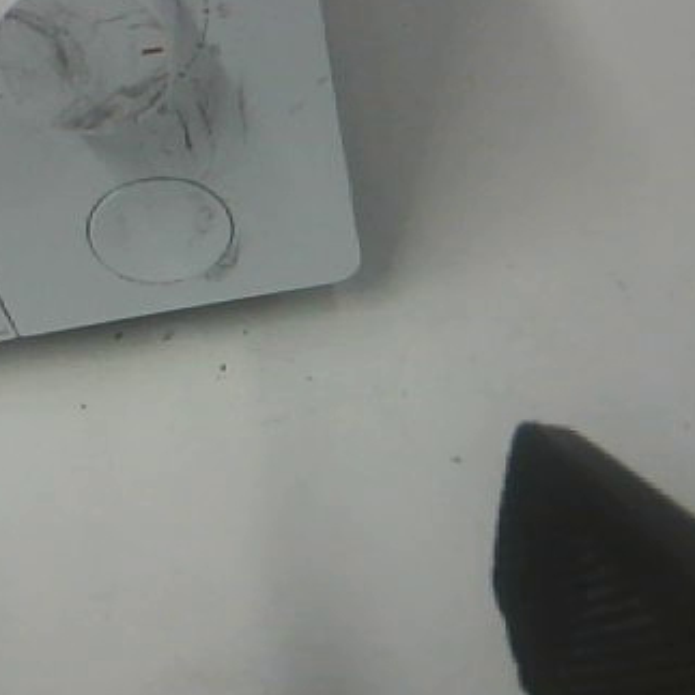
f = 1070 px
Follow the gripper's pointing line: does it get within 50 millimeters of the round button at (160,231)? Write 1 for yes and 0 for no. 1
